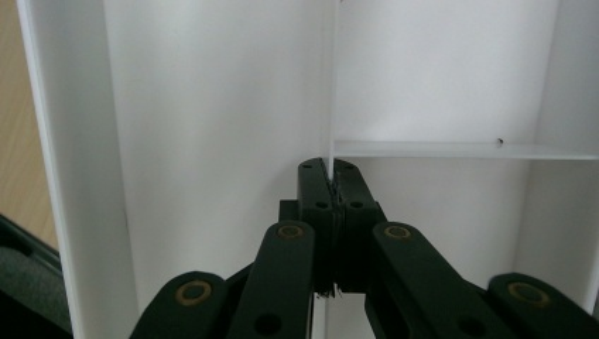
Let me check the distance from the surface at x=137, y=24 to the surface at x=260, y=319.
17.0 cm.

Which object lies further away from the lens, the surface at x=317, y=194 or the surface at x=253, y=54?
The surface at x=253, y=54.

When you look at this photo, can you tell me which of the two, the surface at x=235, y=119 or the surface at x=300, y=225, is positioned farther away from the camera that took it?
The surface at x=235, y=119.

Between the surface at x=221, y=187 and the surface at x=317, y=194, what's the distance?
9.9 cm.

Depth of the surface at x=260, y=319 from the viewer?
4.9 cm.

